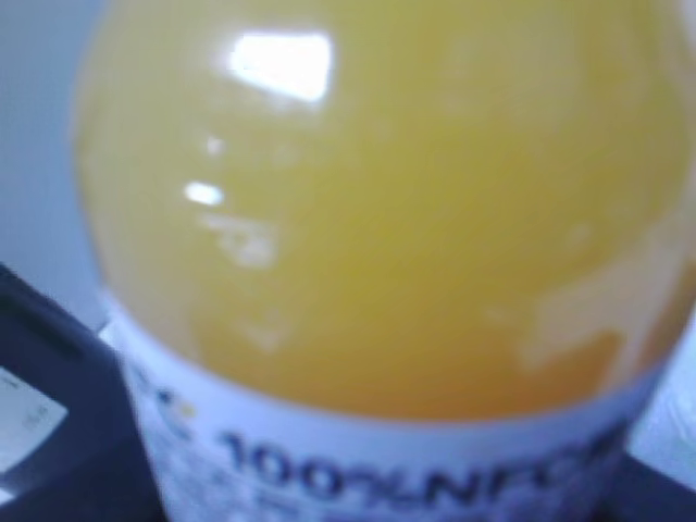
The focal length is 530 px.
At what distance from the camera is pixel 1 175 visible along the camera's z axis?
0.303 meters

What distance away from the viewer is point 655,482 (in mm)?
69

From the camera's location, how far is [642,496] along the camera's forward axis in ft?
0.229

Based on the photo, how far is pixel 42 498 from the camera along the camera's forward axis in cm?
6.6
